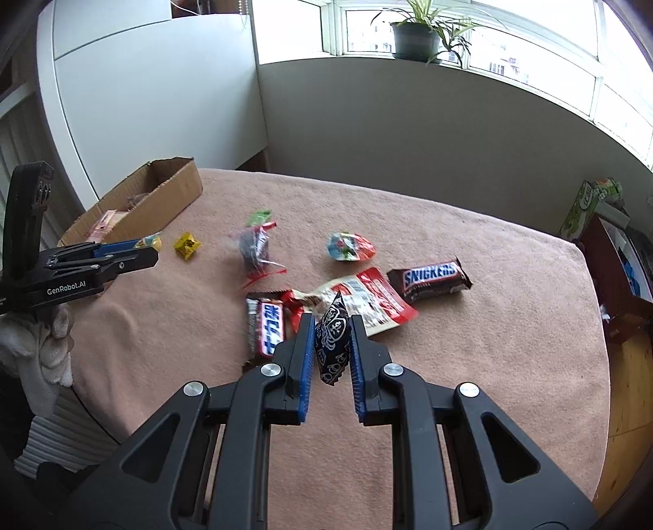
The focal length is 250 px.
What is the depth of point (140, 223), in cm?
27.6
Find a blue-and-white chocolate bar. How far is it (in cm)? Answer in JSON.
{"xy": [267, 326], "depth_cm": 18.7}
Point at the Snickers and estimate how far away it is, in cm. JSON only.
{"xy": [428, 279], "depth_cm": 21.3}
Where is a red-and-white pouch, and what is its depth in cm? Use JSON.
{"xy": [367, 297], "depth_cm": 21.3}
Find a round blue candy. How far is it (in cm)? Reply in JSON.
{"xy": [349, 246], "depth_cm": 24.9}
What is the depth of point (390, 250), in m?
0.265
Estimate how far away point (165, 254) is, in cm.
28.3
